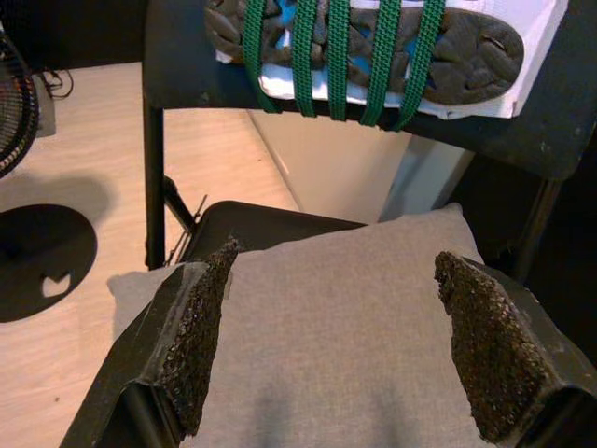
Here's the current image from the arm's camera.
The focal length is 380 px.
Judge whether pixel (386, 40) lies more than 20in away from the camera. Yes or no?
no

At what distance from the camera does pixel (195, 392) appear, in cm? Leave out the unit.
8.0

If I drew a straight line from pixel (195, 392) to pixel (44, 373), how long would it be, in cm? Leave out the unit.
86.9

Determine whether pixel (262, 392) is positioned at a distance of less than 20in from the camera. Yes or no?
yes

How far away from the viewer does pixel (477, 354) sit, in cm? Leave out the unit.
8.8

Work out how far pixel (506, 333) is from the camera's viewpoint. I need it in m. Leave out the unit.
0.077

